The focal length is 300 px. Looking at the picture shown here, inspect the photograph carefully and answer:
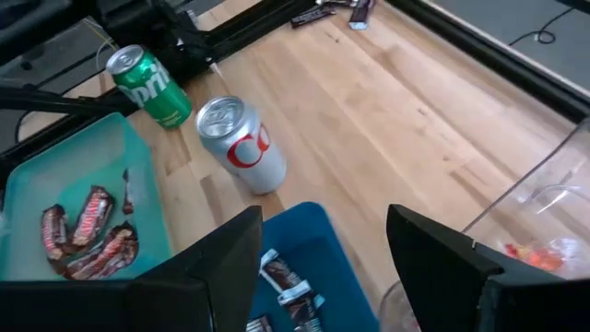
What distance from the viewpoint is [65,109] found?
19.07 inches

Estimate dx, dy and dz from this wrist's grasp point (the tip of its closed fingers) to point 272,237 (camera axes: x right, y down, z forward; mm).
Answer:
(-40, 55, 202)

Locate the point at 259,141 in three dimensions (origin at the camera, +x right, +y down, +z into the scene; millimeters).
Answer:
(-42, -26, 309)

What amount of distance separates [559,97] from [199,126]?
389 mm

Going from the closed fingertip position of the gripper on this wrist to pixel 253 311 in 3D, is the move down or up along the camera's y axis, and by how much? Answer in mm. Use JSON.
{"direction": "down", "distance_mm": 134}

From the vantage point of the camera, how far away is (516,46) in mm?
1424

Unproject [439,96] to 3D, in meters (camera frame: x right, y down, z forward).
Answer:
(0.180, -0.091, 0.386)

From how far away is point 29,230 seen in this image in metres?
0.424

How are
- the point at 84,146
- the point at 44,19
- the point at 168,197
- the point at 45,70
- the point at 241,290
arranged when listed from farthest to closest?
the point at 45,70, the point at 44,19, the point at 84,146, the point at 168,197, the point at 241,290

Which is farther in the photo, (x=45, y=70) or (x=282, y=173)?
(x=45, y=70)

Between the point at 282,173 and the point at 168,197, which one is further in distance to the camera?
the point at 168,197

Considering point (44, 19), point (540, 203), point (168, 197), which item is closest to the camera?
point (540, 203)

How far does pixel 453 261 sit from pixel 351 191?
0.287 metres

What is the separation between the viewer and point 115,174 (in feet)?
1.531

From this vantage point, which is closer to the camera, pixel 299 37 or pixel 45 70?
pixel 299 37

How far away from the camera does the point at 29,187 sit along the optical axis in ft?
1.471

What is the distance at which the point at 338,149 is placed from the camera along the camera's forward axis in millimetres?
386

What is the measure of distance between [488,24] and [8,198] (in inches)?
76.67

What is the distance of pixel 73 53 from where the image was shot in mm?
2631

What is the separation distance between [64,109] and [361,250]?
1.686ft

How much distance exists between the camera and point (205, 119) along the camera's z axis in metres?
0.299

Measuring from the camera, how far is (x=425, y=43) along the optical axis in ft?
1.429

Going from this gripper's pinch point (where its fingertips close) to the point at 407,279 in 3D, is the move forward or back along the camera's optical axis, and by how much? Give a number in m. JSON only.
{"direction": "back", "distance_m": 0.019}

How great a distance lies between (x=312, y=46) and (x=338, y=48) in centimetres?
4.8

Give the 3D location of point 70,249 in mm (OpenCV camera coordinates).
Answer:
(-305, 110, 391)

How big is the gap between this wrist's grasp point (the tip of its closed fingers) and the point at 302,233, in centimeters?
22.1

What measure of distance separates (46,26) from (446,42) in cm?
93.2
